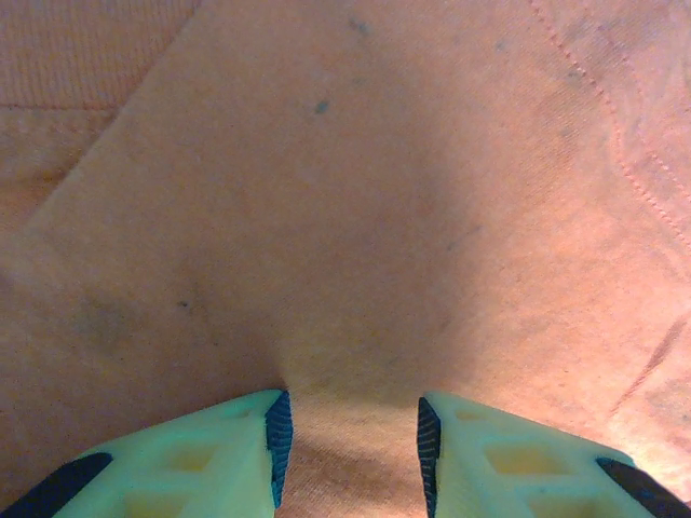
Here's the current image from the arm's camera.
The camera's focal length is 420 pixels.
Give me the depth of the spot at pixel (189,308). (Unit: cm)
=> 8.6 cm
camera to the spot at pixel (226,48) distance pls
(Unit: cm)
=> 7.6 cm
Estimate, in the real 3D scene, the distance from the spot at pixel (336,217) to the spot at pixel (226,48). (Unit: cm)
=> 3.8 cm
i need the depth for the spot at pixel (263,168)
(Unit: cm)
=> 8.3 cm
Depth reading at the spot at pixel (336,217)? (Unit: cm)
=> 8.8 cm
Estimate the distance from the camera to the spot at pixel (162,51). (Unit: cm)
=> 7.4 cm
